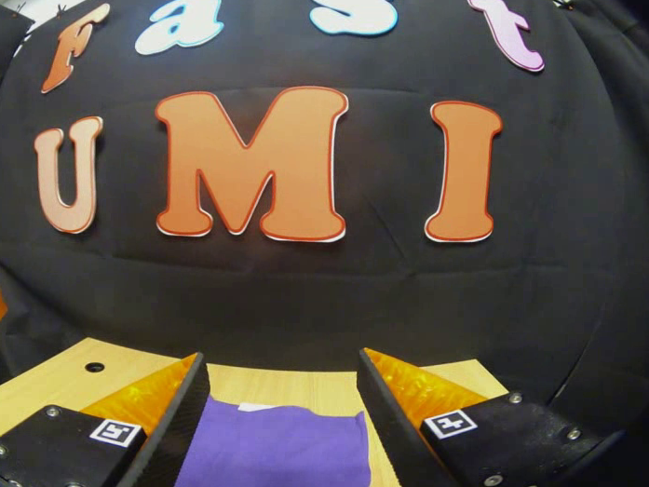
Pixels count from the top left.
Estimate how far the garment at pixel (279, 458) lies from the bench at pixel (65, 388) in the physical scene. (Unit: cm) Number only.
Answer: 47.8
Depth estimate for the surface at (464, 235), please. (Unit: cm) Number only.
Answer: 53.4
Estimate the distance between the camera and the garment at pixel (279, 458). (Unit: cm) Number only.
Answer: 35.2
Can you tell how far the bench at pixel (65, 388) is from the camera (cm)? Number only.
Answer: 38.2
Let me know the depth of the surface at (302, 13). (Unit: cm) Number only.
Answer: 40.9
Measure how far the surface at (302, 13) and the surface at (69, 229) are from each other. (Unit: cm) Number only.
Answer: 72.8
